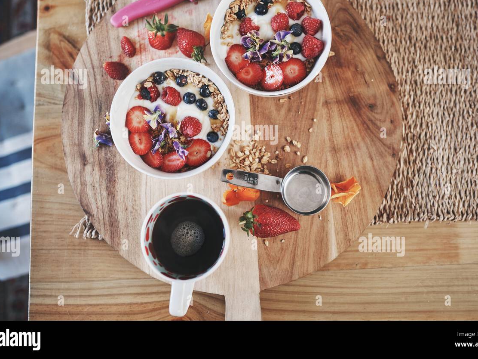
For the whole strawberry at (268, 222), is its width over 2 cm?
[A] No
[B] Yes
[B] Yes
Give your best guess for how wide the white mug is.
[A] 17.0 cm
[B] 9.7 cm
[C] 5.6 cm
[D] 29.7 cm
[B] 9.7 cm
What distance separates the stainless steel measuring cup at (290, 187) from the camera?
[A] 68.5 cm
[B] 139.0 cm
[A] 68.5 cm
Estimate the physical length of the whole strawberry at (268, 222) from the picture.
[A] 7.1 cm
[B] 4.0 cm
[A] 7.1 cm
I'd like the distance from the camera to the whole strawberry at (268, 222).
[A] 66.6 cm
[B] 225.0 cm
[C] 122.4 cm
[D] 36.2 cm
[A] 66.6 cm
